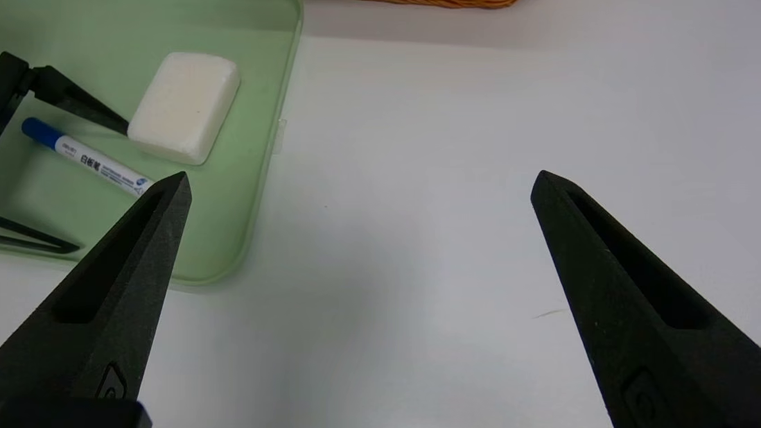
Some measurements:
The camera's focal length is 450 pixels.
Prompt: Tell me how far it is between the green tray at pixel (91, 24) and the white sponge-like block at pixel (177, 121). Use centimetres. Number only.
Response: 17.1

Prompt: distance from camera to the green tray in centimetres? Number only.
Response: 40.9

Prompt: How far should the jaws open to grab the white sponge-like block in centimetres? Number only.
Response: 6.2

